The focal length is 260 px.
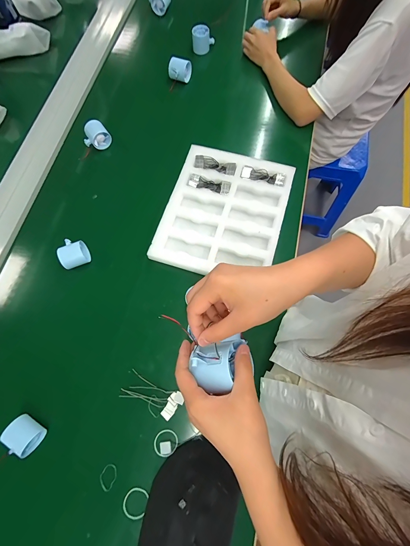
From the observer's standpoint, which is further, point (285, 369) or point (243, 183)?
point (243, 183)

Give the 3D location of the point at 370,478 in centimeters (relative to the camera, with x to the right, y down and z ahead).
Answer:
(12.4, 15.4, 19.6)

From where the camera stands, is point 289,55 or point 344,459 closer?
point 344,459

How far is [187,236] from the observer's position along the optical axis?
2.025 ft

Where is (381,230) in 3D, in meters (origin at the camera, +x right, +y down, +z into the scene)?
(0.203, -0.049, 0.301)

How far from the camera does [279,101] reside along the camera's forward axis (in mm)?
789

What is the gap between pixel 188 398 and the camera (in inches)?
9.90

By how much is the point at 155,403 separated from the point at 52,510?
2.965 feet

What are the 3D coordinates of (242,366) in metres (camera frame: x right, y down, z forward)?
(0.037, 0.093, 0.258)

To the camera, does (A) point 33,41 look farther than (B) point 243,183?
Yes

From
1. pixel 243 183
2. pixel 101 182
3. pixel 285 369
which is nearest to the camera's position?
pixel 285 369

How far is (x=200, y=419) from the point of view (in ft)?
0.799

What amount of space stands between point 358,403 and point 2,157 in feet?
4.054

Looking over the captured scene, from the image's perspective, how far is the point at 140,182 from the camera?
91.5 centimetres

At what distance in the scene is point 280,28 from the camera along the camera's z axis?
94.5 centimetres

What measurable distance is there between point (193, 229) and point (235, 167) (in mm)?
207

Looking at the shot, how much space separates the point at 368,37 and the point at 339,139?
1.143ft

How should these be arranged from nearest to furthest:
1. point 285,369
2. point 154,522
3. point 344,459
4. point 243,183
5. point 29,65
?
point 344,459 < point 285,369 < point 154,522 < point 243,183 < point 29,65

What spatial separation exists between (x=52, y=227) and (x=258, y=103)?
1.063 m

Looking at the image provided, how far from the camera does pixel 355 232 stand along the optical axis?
0.322 metres

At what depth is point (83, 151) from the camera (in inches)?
31.01

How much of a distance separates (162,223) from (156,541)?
60.2 centimetres

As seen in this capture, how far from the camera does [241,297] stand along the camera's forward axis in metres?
0.239
